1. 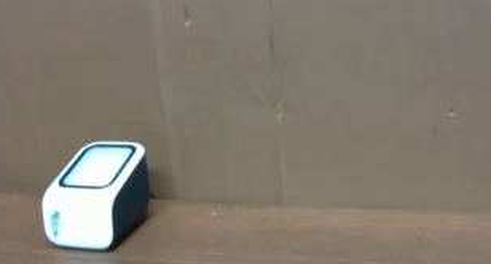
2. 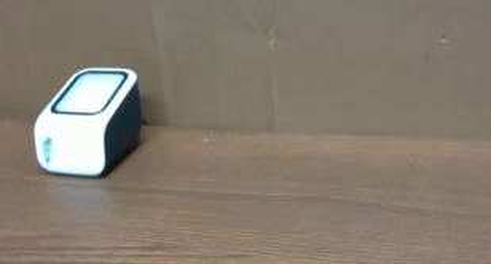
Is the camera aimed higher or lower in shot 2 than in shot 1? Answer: lower
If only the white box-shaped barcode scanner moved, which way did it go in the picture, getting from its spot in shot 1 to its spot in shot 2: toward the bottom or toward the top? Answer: toward the top
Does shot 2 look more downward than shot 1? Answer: yes
